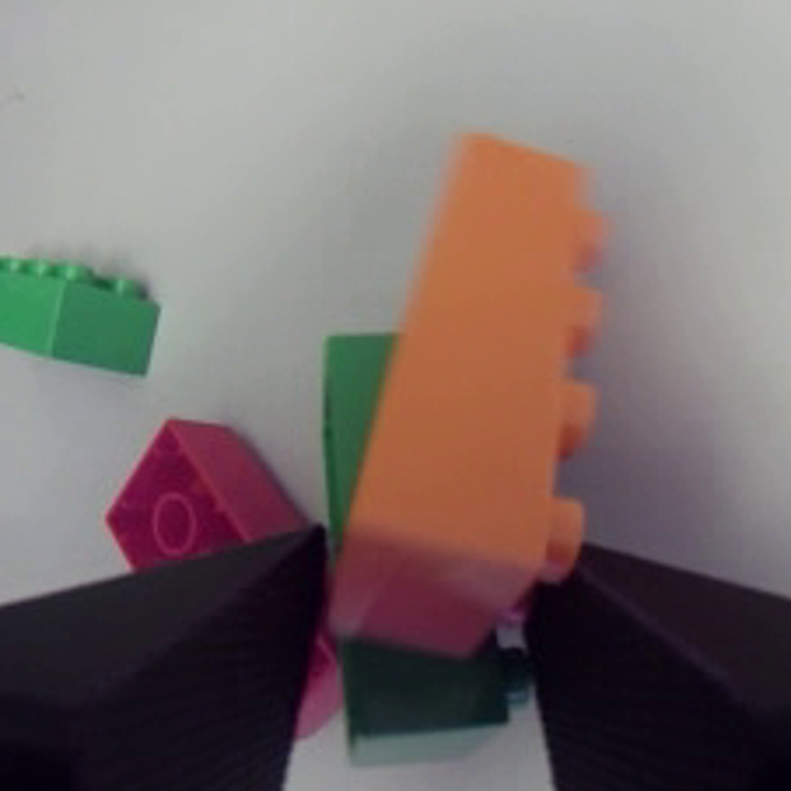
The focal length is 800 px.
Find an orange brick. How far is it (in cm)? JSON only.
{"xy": [467, 530], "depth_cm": 8.1}
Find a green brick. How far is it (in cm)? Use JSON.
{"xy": [36, 306], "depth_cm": 17.7}
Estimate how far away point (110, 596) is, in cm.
6.6
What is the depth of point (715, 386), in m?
0.125
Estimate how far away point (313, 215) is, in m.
0.176
